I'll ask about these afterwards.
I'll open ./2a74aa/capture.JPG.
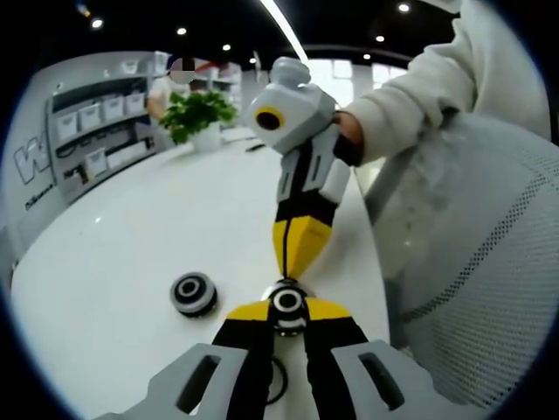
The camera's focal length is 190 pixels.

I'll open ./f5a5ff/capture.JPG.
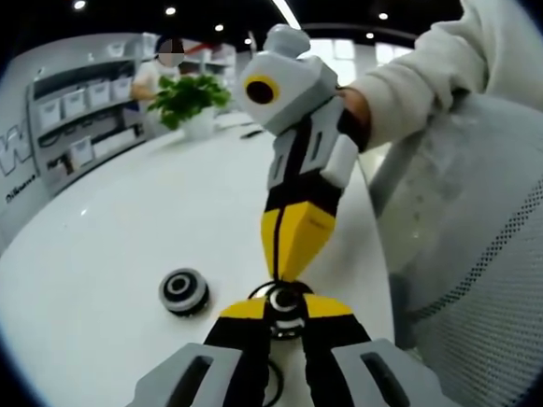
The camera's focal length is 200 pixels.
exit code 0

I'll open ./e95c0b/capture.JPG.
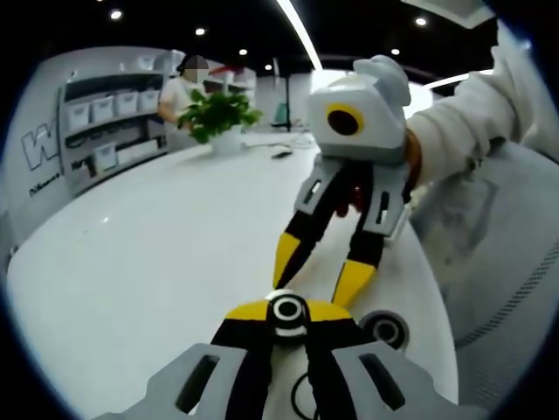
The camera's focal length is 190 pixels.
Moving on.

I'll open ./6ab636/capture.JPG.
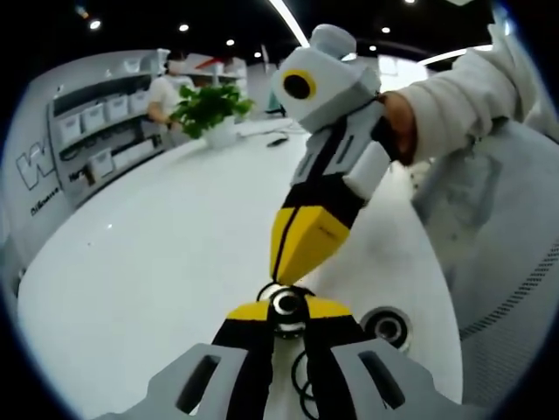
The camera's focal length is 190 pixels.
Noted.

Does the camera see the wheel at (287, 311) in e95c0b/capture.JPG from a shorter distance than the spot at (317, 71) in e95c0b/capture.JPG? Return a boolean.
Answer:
true
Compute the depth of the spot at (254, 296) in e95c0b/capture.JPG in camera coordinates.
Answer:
~15 cm
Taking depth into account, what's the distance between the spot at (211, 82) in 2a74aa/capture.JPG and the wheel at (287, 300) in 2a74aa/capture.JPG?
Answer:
~379 cm
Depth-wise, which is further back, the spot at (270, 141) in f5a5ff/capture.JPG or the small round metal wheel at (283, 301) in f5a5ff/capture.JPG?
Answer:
the spot at (270, 141) in f5a5ff/capture.JPG
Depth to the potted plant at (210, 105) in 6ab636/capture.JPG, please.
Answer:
~59 cm
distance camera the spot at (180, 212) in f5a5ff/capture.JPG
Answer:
~27 cm
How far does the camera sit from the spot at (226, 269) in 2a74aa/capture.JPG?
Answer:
~18 cm
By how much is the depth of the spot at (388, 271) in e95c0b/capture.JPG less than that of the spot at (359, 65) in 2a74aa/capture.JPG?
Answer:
335 cm
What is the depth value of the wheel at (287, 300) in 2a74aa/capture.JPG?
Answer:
~12 cm
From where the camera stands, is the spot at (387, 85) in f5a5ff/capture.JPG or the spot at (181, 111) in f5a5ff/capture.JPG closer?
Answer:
the spot at (387, 85) in f5a5ff/capture.JPG
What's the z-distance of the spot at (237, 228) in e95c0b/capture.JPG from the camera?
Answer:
~25 cm
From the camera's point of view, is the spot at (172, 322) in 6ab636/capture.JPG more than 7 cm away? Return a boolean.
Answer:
true
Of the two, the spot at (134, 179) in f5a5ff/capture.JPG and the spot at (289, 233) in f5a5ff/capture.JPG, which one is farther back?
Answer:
the spot at (134, 179) in f5a5ff/capture.JPG
